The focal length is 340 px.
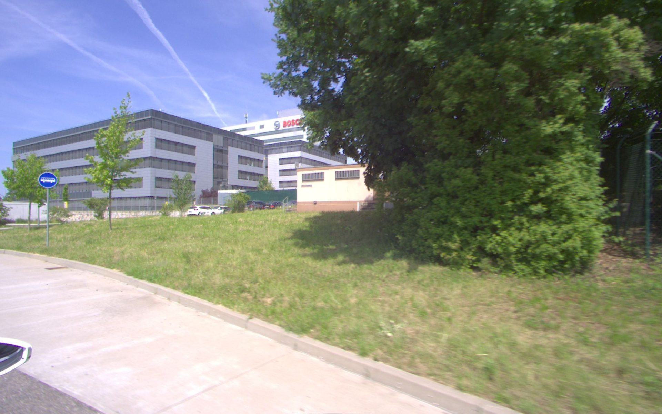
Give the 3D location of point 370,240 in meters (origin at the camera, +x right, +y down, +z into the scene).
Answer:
(1.16, 0.78, 9.99)

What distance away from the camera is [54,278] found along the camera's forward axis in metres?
8.13

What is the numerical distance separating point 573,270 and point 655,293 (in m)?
1.04

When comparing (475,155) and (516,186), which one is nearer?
(516,186)

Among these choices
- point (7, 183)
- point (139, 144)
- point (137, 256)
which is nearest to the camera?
point (137, 256)

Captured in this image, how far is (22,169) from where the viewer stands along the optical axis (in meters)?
20.4

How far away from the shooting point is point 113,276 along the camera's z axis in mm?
8155

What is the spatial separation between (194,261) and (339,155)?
7297 mm

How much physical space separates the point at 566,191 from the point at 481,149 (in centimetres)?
165

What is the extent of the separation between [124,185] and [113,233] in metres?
3.14

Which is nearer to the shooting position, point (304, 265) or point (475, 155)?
point (475, 155)

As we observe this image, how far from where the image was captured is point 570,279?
5.58m

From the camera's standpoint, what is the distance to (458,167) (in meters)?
6.61

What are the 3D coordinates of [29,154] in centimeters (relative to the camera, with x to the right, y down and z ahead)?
(-1893, -354, 2124)

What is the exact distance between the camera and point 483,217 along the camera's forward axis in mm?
6804

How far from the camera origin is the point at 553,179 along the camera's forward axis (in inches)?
226

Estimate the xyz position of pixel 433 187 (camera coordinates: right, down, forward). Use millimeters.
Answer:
(2122, -517, 7058)

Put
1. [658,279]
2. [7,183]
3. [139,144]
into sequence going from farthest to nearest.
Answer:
[7,183] → [139,144] → [658,279]

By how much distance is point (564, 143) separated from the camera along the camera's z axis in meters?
6.35

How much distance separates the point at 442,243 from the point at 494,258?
4.63ft

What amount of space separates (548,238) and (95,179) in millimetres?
18562

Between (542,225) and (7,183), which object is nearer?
(542,225)

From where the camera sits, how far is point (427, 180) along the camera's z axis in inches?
297
